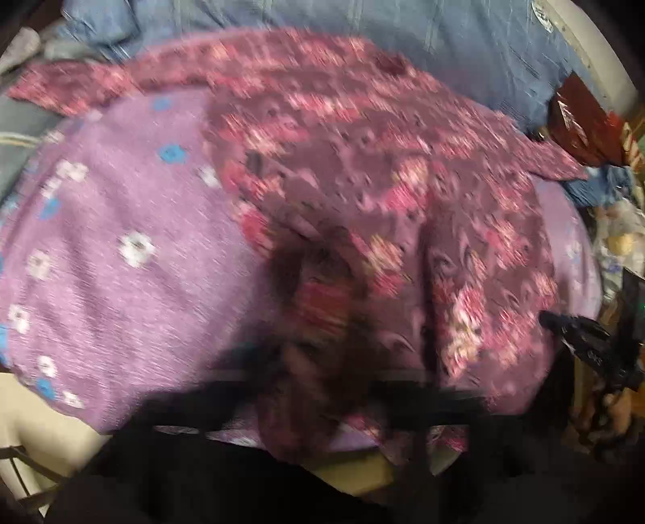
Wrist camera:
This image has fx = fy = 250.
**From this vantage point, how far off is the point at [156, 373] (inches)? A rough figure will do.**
4 inches.

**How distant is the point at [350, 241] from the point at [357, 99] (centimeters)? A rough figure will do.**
18 centimeters.

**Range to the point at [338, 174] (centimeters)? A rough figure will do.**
17 centimeters.

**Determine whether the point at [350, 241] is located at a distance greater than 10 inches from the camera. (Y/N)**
N.

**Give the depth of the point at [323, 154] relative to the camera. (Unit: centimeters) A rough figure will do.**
17 centimeters.

